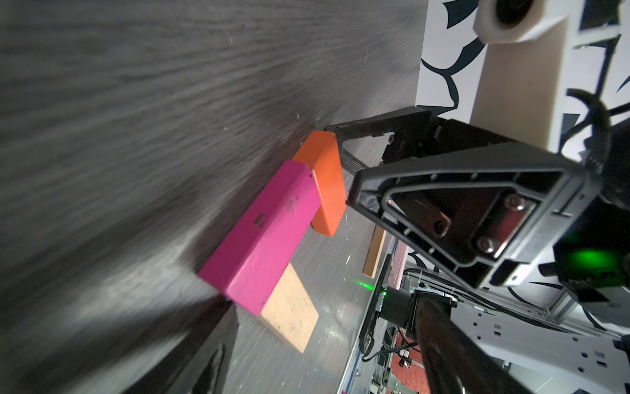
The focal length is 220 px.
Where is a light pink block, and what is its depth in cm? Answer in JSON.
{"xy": [246, 266], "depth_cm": 7.7}
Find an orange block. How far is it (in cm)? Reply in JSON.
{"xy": [318, 153], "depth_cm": 11.1}
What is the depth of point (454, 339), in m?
0.070
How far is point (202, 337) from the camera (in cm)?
7.2
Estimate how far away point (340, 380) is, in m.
0.337
